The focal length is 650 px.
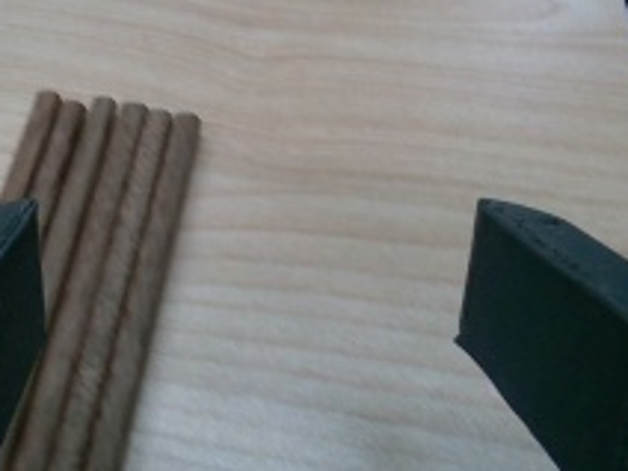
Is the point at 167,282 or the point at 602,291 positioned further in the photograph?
the point at 167,282

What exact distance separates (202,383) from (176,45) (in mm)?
109

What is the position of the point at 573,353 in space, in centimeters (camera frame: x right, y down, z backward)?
(2.9, 1.4, -8.2)

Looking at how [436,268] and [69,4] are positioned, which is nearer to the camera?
[436,268]

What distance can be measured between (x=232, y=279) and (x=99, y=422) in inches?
1.73

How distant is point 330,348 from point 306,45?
0.10 meters

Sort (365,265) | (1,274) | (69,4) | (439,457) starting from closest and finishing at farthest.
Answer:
(1,274)
(439,457)
(365,265)
(69,4)

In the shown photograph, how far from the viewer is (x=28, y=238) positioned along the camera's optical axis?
86 millimetres

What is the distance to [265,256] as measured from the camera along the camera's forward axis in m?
0.15

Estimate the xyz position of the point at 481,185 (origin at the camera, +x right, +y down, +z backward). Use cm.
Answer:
(4.1, -1.3, -17.2)

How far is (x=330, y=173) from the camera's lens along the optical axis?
169mm

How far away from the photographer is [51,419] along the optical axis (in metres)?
0.12

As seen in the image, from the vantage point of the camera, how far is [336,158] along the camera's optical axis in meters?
0.17

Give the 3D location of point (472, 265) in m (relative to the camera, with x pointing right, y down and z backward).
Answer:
(0.023, 0.004, -0.102)

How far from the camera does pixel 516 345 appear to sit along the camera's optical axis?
0.305 feet

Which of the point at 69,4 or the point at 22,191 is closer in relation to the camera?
the point at 22,191

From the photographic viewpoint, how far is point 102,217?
0.14 metres

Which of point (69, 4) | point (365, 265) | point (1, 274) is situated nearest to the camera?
point (1, 274)

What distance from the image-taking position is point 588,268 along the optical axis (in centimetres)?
8.3

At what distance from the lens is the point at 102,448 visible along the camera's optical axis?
116 millimetres

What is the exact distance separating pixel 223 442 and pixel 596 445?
0.07 m

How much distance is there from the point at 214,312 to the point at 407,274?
0.148 feet
